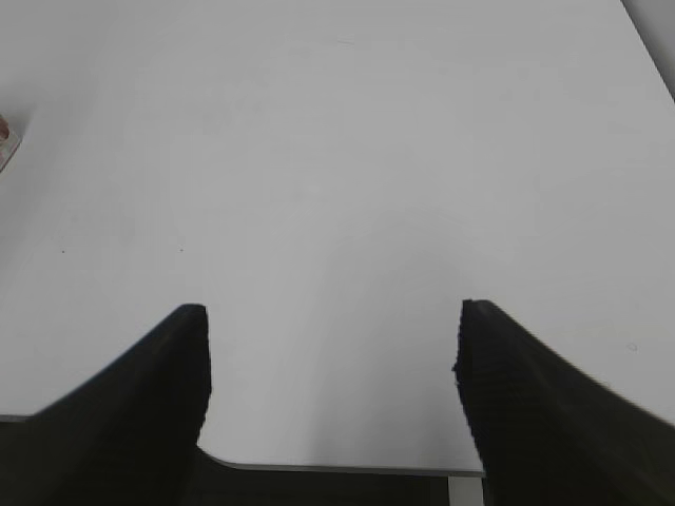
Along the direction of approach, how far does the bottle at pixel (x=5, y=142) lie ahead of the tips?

350 mm

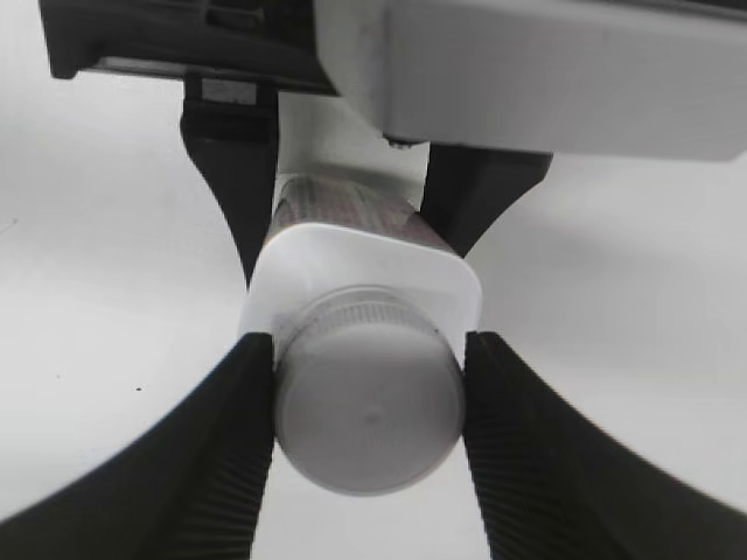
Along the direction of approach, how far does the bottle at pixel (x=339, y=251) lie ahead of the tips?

17 mm

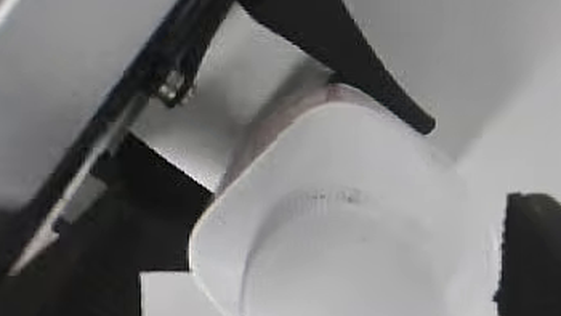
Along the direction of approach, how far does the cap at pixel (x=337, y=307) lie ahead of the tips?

11 mm

